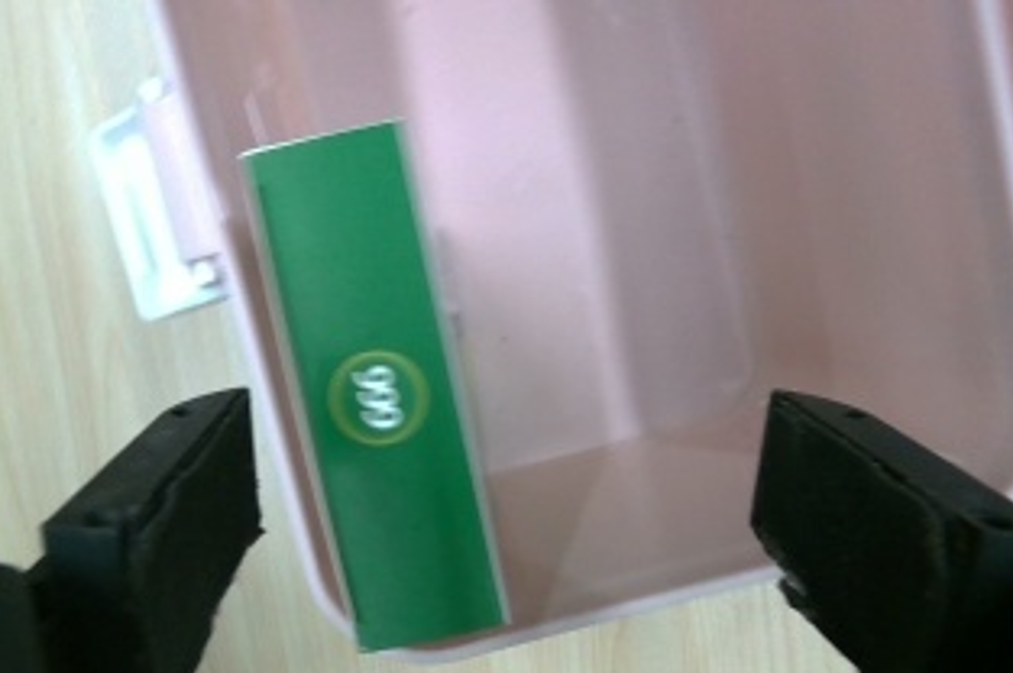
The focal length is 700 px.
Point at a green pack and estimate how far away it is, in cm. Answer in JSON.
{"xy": [347, 283], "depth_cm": 11.0}
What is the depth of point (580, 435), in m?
0.27
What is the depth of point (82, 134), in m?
0.26
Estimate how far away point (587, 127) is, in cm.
25.9
